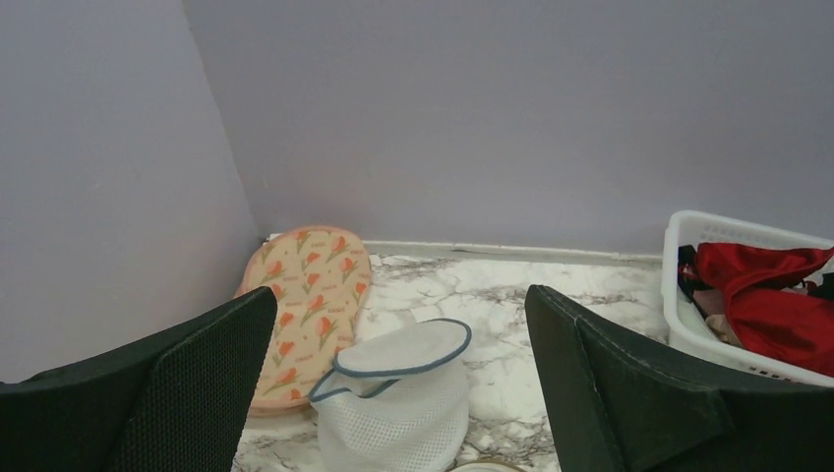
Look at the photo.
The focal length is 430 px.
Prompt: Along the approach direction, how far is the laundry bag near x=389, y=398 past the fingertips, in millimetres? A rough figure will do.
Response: 78

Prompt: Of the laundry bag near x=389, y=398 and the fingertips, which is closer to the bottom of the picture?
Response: the laundry bag near x=389, y=398

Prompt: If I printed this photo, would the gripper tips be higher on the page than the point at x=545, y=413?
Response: yes

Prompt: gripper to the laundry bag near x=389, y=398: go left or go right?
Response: left

